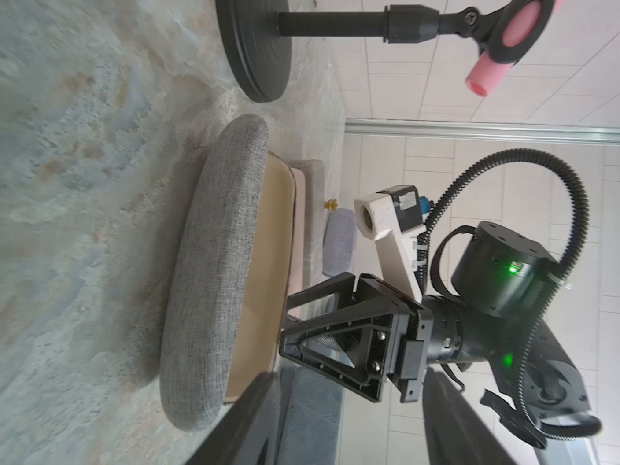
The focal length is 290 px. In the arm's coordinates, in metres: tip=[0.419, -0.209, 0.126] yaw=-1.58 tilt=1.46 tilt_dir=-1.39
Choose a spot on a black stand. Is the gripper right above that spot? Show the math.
Black stand: at (257, 23)
Where the gripper would land: (45, 352)
Offset right in the picture: about 0.160 m
Offset up in the picture: about 0.141 m
Picture right, in the arm's axes = (cos(yaw), sin(yaw)) = (cos(-1.58), sin(-1.58)) = (-0.009, -1.000)
Picture up, in the arm's axes = (-sin(yaw), cos(yaw)) = (1.000, -0.009)
Move = offset right * picture right + offset up * picture up = 0.160 * (-0.009, -1.000) + 0.141 * (1.000, -0.009) = (0.140, -0.161) m
New position = tip + move = (0.419, -0.209) + (0.140, -0.161) = (0.559, -0.370) m
Length of the move = sqrt(0.140^2 + (-0.161)^2) = 0.213 m
Lined up (within 0.02 m)? 0.213 >= 0.02, so no
